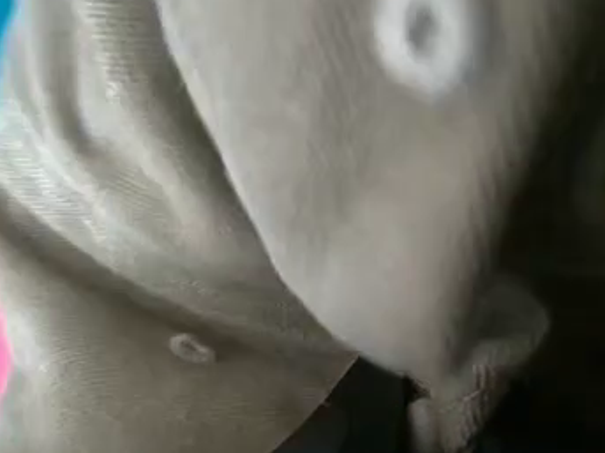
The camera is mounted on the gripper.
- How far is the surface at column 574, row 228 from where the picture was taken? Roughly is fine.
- 9 cm
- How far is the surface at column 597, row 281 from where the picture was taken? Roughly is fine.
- 9 cm
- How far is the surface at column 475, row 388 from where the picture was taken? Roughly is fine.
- 7 cm
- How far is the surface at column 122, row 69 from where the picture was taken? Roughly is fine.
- 9 cm
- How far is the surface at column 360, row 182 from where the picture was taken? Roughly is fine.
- 8 cm
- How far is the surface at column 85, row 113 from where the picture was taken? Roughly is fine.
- 10 cm
